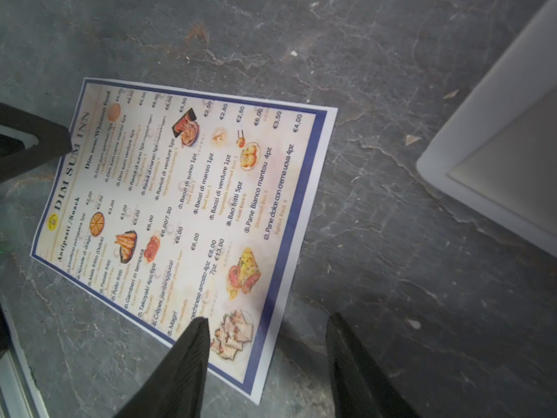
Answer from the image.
Q: Does the spot at pixel (378,379) appear deeper in the image than the spot at pixel (126,71)?
A: no
Q: What depth does the camera see the spot at pixel (268,242) at?
A: around 126 millimeters
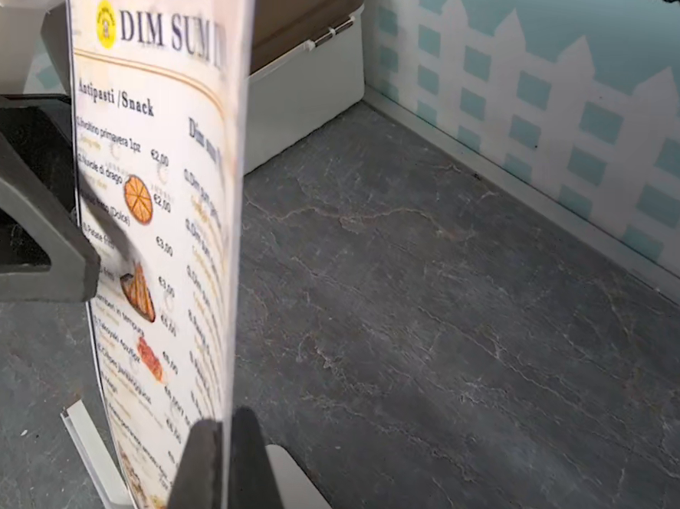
Q: Does the spot at pixel (642,97) appear deeper in the image than the spot at pixel (430,134)?
A: no
Q: What depth does the camera see the spot at pixel (539,41) at?
A: around 475 millimeters
